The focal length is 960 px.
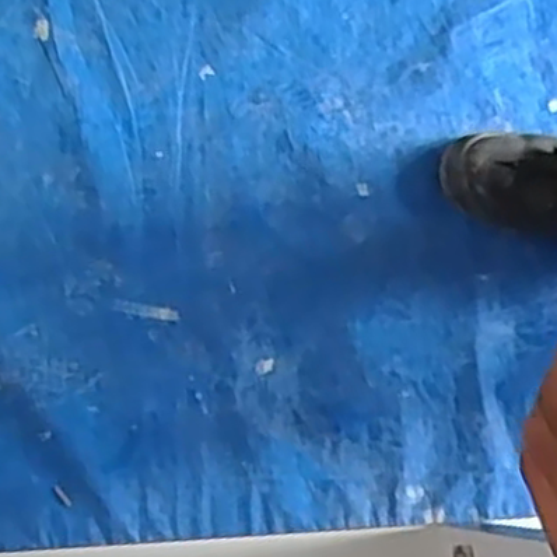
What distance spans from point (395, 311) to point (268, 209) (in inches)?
6.94

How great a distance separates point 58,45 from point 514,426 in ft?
2.133

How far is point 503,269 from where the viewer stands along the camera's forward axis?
107.3 cm

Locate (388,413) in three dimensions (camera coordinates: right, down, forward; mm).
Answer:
(113, 140, 1033)

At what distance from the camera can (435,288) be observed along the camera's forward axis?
1.059 meters

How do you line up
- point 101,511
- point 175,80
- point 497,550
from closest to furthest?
point 497,550, point 101,511, point 175,80

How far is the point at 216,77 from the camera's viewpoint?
1.099m

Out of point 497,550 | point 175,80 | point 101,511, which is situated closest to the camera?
point 497,550

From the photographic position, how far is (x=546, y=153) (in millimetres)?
1050

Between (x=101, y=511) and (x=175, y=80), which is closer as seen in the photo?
(x=101, y=511)

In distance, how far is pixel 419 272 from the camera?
106.0 centimetres

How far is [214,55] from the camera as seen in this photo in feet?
3.621

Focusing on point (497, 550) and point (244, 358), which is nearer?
point (497, 550)

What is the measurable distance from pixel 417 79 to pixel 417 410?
1.225ft

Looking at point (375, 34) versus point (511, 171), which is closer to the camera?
point (511, 171)

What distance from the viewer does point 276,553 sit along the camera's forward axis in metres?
0.964

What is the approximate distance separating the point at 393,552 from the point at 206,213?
400 millimetres

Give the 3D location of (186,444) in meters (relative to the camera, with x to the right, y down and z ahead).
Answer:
(-0.096, 0.172, 1.010)

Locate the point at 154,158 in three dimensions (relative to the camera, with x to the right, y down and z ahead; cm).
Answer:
(-13.9, -13.5, 107.2)

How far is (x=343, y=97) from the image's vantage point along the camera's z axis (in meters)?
1.094

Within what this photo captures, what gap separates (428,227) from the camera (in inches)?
41.84

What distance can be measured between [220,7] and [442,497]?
0.599m

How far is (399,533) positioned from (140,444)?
275mm
